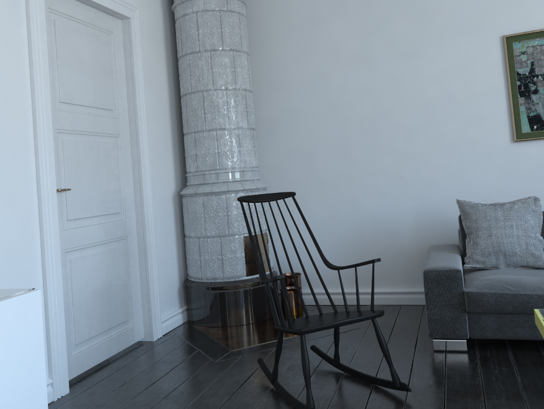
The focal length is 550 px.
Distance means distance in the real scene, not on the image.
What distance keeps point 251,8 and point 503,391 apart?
11.6 ft

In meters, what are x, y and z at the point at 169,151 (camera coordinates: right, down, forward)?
(-0.83, -0.43, 4.41)

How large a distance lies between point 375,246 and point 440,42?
171 cm

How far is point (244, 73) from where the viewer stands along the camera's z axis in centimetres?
435

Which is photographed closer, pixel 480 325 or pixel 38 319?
pixel 38 319

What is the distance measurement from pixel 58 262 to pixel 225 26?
7.36ft

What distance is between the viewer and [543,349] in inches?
128

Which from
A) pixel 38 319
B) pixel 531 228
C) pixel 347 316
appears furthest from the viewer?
pixel 531 228

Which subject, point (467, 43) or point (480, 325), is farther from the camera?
point (467, 43)

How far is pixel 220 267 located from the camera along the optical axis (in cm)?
425

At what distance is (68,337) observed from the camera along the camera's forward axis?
326cm

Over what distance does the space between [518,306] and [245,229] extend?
1974 millimetres

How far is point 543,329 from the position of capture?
2.36m

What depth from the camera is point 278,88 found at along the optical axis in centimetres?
470

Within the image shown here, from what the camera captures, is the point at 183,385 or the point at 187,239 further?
the point at 187,239

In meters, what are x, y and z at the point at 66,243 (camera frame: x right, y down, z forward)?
(-1.22, 0.23, 3.27)

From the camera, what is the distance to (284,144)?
4.72 metres

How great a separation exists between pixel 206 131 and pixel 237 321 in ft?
4.83

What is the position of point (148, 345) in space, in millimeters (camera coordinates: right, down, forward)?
(-869, 979, 3929)

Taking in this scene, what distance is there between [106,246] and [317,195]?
1834 mm

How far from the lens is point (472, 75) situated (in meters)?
4.21

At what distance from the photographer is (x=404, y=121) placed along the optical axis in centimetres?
440

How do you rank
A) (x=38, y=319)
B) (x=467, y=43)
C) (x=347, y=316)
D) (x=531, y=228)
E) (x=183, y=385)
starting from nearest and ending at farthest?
1. (x=38, y=319)
2. (x=347, y=316)
3. (x=183, y=385)
4. (x=531, y=228)
5. (x=467, y=43)
